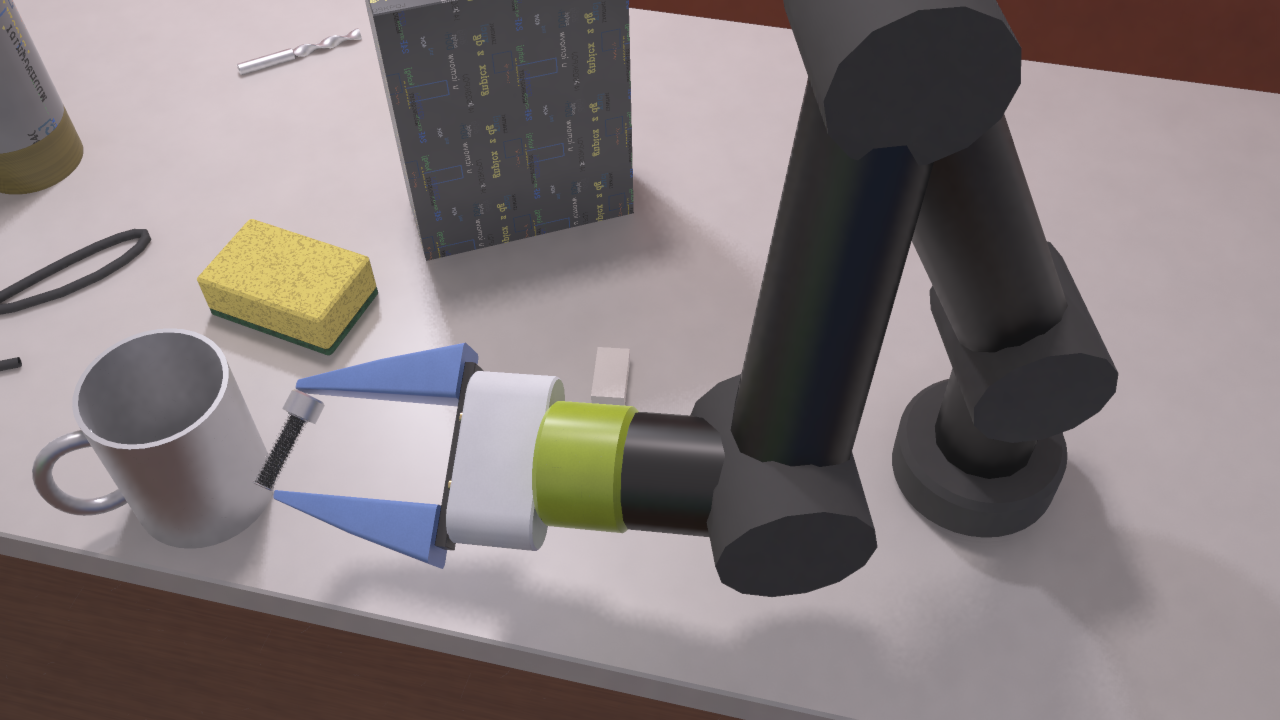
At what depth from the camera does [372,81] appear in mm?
981

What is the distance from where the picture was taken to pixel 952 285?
56.8 centimetres

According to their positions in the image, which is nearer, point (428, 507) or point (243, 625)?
point (428, 507)

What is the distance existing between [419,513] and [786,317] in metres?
0.208

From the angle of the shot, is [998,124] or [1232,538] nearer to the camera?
[998,124]

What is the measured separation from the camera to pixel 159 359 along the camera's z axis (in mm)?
699

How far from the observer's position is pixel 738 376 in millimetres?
571

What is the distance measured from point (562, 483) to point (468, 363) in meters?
0.090

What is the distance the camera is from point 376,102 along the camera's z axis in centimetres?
96.5

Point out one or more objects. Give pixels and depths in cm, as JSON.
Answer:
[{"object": "mug", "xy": [176, 471], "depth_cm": 65.4}, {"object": "sponge", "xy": [289, 286], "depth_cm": 79.3}]

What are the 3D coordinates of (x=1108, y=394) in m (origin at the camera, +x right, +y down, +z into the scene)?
(0.239, 0.018, 0.621)

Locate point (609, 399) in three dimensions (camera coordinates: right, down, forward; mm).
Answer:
(-19, 25, 766)

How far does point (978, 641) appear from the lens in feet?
2.198

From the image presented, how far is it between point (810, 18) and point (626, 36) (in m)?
0.318

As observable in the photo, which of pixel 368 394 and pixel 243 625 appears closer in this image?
pixel 368 394

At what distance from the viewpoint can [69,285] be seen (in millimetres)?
836

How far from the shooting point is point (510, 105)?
77.4 cm

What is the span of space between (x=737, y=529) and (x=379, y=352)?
0.357m
